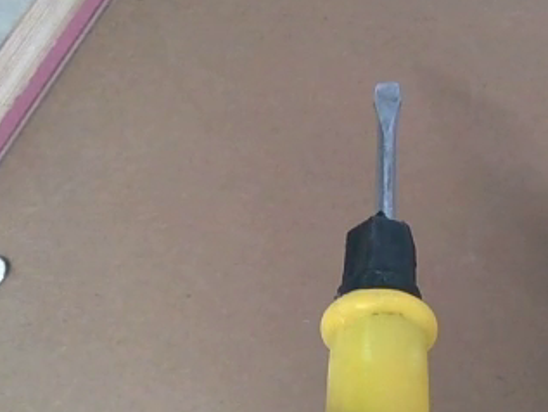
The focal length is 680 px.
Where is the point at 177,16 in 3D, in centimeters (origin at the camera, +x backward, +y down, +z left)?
(-22.5, -6.0, 3.0)

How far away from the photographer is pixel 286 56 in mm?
214

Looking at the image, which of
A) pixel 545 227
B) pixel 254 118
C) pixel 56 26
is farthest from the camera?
pixel 56 26

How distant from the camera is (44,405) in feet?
0.645

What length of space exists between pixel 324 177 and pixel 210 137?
37 millimetres

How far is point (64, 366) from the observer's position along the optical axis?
199mm

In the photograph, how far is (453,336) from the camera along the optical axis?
182 millimetres

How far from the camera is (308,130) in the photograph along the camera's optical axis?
0.206 metres

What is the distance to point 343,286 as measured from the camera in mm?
112

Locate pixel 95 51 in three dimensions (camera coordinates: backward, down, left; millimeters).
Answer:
(-225, -49, 55)

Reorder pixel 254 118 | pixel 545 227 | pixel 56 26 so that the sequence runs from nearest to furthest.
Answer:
pixel 545 227, pixel 254 118, pixel 56 26

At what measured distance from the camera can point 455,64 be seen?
8.03 inches

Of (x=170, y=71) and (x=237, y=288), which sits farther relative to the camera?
(x=170, y=71)

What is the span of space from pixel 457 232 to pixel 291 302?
0.168ft

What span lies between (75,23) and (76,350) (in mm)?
104

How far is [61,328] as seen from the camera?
0.202 meters

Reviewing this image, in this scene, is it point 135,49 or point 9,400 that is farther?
point 135,49

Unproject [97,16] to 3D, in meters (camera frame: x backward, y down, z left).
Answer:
(-0.229, -0.061, 0.056)

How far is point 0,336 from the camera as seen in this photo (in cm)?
20.5

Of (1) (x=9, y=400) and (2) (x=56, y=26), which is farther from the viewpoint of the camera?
(2) (x=56, y=26)

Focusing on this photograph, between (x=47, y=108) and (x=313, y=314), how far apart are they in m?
0.106

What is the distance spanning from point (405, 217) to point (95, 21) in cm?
11.8
